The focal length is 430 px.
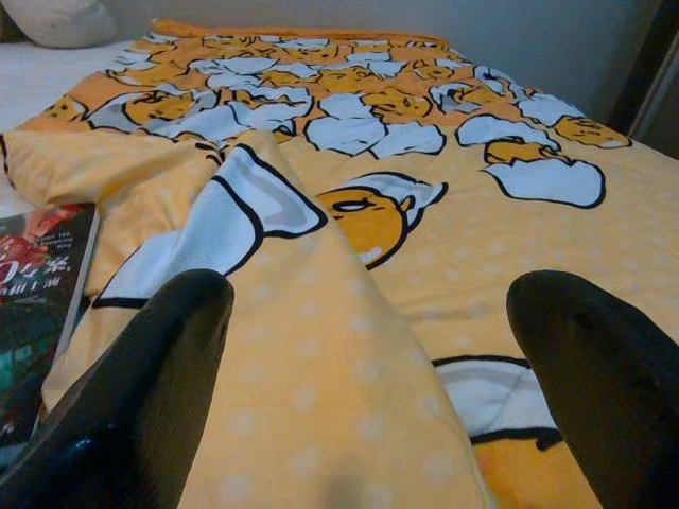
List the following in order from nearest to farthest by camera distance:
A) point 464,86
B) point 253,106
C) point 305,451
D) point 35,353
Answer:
point 305,451
point 35,353
point 253,106
point 464,86

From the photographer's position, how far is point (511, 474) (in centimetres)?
20.6

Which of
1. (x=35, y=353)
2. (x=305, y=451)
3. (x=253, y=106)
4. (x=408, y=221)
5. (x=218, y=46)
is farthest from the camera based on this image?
(x=218, y=46)

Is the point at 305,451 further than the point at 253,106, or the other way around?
the point at 253,106

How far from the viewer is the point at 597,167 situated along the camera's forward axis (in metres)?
0.486

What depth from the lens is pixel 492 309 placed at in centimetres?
28.7

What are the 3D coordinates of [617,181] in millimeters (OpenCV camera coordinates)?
(295, -76, 455)

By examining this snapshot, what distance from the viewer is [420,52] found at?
3.324 feet

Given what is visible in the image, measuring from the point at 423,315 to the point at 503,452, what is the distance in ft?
0.303

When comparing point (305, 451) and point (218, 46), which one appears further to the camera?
point (218, 46)

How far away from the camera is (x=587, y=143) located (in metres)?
0.564

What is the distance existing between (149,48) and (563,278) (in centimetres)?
108.3

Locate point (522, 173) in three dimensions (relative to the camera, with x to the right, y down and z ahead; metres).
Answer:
(0.198, -0.086, 0.464)

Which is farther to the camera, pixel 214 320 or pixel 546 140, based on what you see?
pixel 546 140

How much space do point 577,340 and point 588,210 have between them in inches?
14.97

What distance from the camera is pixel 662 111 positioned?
47.43 inches

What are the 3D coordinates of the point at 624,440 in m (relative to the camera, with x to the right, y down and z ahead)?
(0.045, 0.029, 0.068)

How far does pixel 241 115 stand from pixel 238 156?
1.037 ft

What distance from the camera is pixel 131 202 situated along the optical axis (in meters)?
0.333

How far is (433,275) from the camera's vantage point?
0.314 metres

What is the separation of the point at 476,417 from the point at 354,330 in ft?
0.260

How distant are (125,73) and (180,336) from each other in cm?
85.9

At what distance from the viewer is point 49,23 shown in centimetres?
93.9
